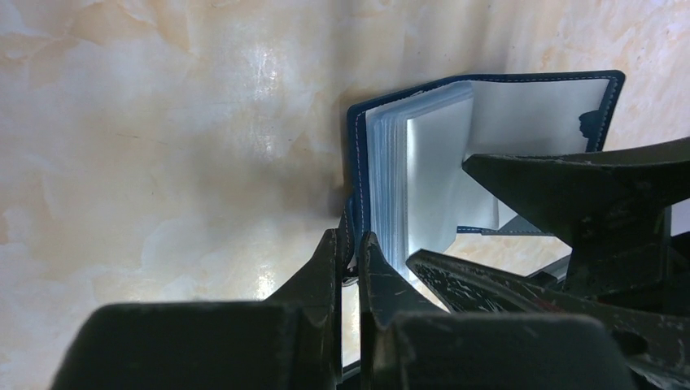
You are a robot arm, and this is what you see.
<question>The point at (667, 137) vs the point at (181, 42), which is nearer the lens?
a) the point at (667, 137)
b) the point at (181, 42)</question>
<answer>b</answer>
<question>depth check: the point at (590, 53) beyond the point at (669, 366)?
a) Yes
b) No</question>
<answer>a</answer>
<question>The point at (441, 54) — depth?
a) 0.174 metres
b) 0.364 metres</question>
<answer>a</answer>
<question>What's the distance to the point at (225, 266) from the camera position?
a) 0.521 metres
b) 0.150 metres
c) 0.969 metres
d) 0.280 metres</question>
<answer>b</answer>
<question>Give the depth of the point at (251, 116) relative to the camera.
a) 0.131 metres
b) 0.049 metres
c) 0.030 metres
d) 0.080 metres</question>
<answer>a</answer>
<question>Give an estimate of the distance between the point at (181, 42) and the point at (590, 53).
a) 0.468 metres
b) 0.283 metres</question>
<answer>b</answer>
